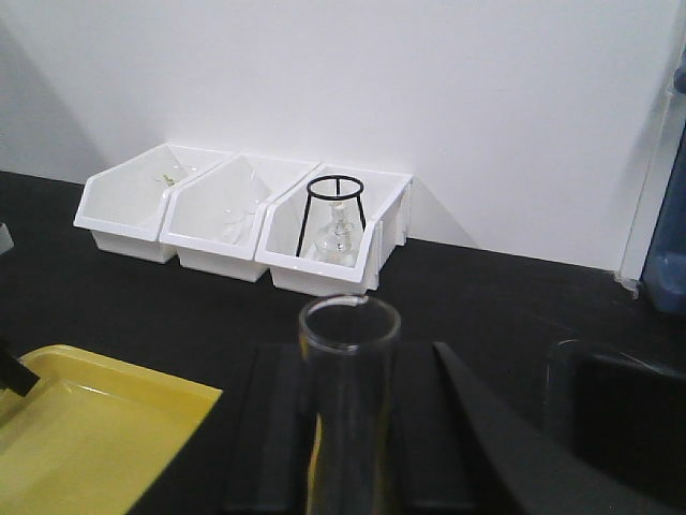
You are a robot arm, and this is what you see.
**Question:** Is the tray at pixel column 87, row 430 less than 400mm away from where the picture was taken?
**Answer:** no

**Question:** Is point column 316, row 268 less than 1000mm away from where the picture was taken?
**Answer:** yes

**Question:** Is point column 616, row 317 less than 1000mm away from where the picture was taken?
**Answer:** yes

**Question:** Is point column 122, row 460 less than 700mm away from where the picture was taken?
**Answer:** yes

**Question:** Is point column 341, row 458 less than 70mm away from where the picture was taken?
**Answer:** no

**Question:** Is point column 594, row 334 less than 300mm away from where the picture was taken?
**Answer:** no

